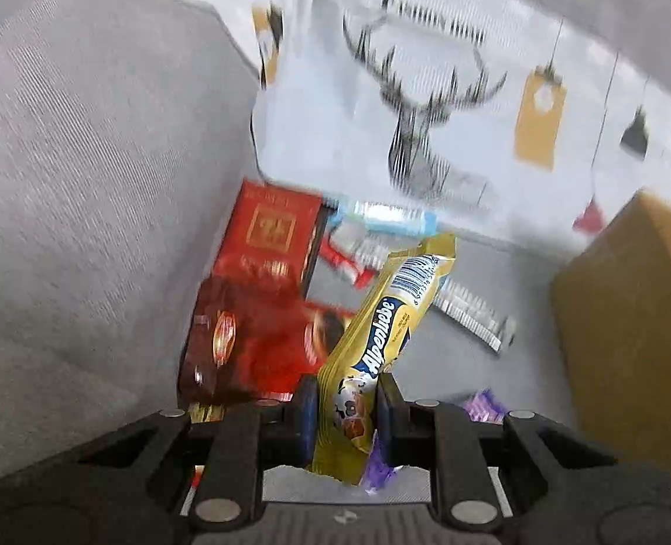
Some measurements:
Given 300 mm, is point [71, 58] nearer the camera than that? (Y/N)
Y

i need the depth for point [658, 296]
Roughly is fine. Tell me briefly.
It's 277 mm away.

If I drew a straight line from point [658, 296] to point [40, 405], how long would it be? Roughly is fine. Tell me briefly.
The distance is about 381 mm.

Check whether point [504, 261] lies at a greater depth than point [418, 340]. (Y/N)
Y

What is the true 3D distance from point [19, 247] to point [71, 58]? Roughly is fine. Tell me briefly.
89 mm or so.

What is the depth value of point [40, 405]? Roughly is fine. Tell me briefly.
Looks like 83 mm.

